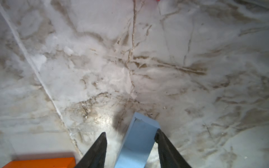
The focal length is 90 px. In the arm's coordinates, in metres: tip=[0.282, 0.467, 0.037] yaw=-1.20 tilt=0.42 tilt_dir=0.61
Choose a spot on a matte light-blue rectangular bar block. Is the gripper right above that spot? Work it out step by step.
Matte light-blue rectangular bar block: at (138, 142)
Going straight down, the gripper lands at: (133, 137)
Error right in the image ≈ 0.006 m
Error up in the image ≈ -0.004 m
Image right, in the arm's axes = (cos(yaw), sin(yaw)) = (cos(-1.20), sin(-1.20)) = (0.362, -0.932)
Image up, in the arm's axes = (-sin(yaw), cos(yaw)) = (0.932, 0.362)
Move = error right × image right + error up × image up = 0.006 × (0.362, -0.932) + (-0.004) × (0.932, 0.362) = (-0.002, -0.007) m
Goal = tip + move = (0.282, 0.467) + (-0.002, -0.007) = (0.280, 0.460) m
Length of the move = √((-0.002)² + (-0.007)²) = 0.007 m
Lined up (within 0.02 m)? 0.007 < 0.02, so yes
